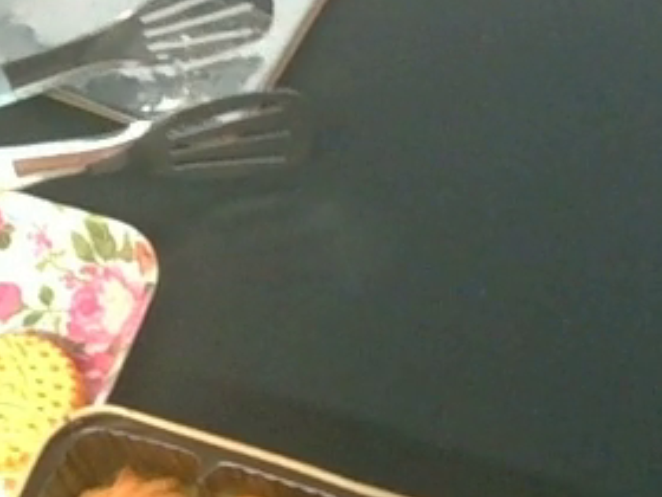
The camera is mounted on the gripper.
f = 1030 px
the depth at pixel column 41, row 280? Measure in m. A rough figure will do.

0.38 m

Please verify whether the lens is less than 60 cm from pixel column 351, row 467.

yes

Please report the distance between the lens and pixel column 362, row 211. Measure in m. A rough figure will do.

0.40 m

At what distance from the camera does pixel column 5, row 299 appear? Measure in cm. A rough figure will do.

38 cm

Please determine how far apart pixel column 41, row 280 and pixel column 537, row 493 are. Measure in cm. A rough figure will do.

19 cm

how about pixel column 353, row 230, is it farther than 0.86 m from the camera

no

